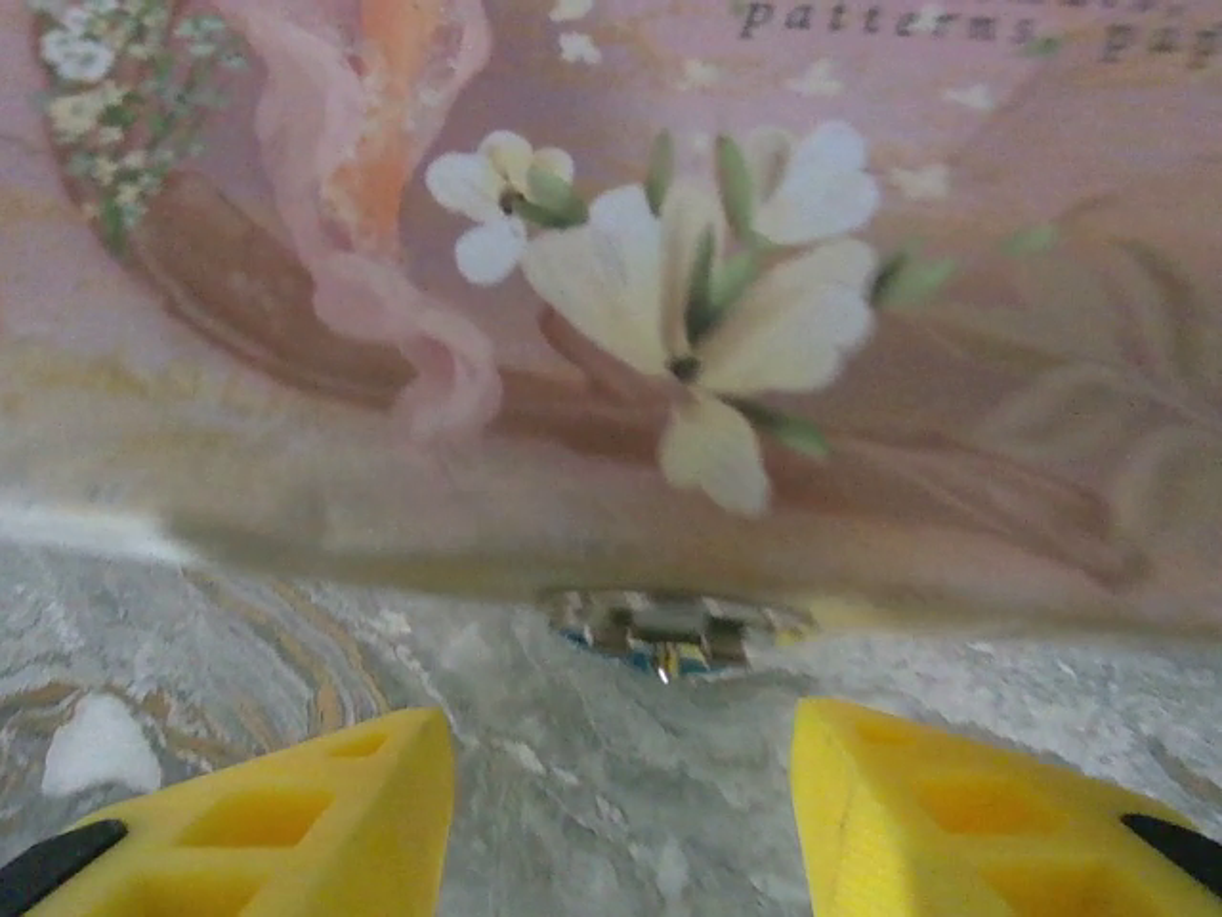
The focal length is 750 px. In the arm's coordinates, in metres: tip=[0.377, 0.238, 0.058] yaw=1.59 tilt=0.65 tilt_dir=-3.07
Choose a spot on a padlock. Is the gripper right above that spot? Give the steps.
Padlock: at (669, 635)
Where the gripper would land: (632, 705)
Error right in the picture ≈ 0.005 m
Error up in the picture ≈ 0.014 m
Picture right, in the arm's axes = (cos(yaw), sin(yaw)) = (cos(1.59), sin(1.59)) = (-0.019, 1.000)
Picture up, in the arm's axes = (-sin(yaw), cos(yaw)) = (-1.000, -0.019)
Move = error right · picture right + error up · picture up = 0.005 · (-0.019, 1.000) + 0.014 · (-1.000, -0.019) = (-0.014, 0.005) m
Target = tip + move = (0.377, 0.238) + (-0.014, 0.005) = (0.363, 0.243) m
Distance to move = √((-0.014)² + 0.005²) = 0.015 m
Lined up (within 0.02 m)? 0.015 < 0.02, so yes
